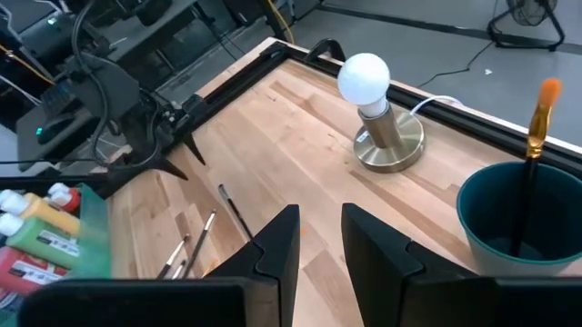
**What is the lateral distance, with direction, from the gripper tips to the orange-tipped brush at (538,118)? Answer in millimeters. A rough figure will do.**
156 mm to the right.

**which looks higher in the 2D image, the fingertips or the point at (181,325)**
The fingertips.

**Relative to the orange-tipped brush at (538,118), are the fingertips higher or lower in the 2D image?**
Lower.

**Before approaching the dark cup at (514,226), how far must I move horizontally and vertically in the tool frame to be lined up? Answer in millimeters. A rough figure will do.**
166 mm to the right / 76 mm down.

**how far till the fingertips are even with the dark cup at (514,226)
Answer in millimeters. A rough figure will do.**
109 mm.

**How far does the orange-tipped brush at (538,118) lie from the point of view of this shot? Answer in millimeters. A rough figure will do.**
201 mm.

